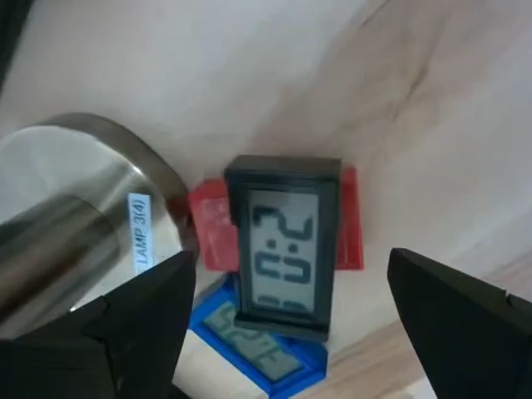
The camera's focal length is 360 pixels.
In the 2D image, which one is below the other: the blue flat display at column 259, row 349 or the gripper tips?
the blue flat display at column 259, row 349

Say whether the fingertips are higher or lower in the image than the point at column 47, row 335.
higher

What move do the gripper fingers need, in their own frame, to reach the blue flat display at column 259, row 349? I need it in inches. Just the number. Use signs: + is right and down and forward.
-0.5, 2.5, 1.4

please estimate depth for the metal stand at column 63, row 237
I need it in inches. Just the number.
5.2

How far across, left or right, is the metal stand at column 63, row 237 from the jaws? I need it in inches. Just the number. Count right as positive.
-3.3

